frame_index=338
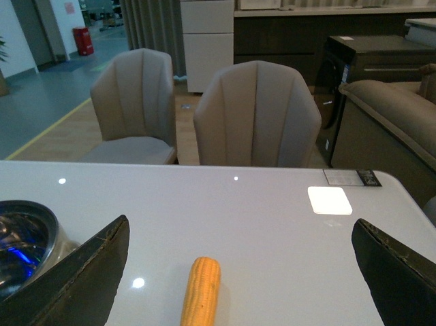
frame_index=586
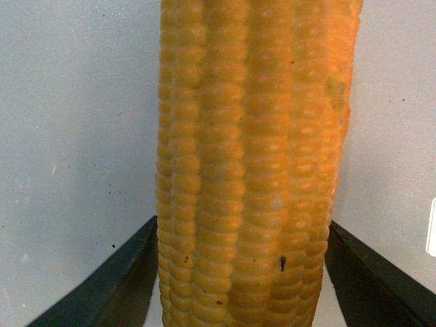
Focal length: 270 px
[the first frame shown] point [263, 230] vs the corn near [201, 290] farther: point [263, 230]
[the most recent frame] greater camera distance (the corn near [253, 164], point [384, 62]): point [384, 62]
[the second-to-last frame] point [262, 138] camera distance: 107.3 cm
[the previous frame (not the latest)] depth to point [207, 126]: 100.9 cm
